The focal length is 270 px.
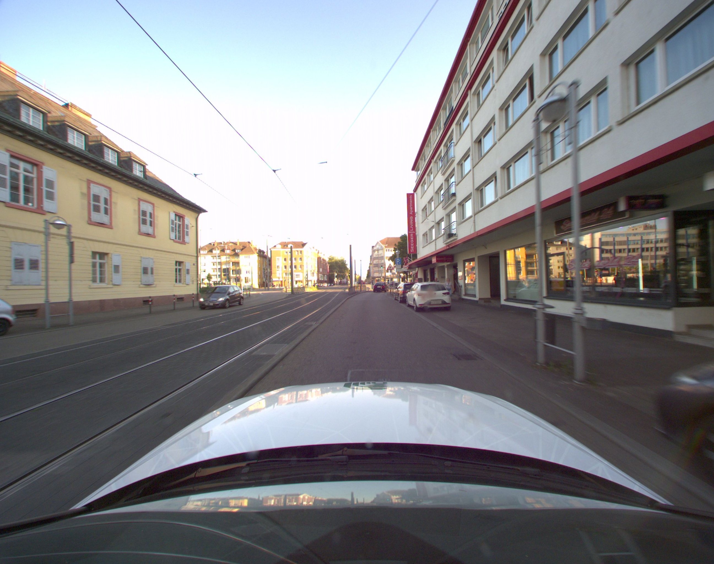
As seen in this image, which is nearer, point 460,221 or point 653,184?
point 653,184

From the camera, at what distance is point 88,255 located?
1580 centimetres

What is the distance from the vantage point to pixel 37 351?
22.6ft

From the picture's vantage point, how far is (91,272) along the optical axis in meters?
16.1

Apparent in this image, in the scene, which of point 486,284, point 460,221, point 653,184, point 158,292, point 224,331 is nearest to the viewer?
point 653,184

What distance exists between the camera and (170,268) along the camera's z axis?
22404mm

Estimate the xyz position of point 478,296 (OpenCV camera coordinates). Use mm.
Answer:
(6906, 926, 15897)

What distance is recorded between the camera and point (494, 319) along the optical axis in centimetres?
961

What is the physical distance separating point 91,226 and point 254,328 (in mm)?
15349

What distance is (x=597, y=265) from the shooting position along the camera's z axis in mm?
7680

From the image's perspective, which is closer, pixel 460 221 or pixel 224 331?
pixel 224 331

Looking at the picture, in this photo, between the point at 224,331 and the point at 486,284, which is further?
the point at 486,284

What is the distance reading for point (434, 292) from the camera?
12.7 meters

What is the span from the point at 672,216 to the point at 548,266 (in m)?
4.03

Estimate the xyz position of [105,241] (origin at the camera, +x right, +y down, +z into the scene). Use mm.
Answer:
(-16215, -2395, 16898)

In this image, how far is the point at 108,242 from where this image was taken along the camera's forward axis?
56.0 feet

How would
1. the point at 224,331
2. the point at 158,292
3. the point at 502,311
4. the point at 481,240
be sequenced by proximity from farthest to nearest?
the point at 158,292 → the point at 481,240 → the point at 502,311 → the point at 224,331

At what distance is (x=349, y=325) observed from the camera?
934cm

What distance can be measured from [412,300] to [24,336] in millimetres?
15149

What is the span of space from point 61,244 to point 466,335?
67.8 feet

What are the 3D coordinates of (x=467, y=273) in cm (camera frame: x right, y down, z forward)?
(719, -43, 1818)

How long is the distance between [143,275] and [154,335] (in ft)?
50.2

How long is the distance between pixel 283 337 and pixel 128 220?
19107 mm
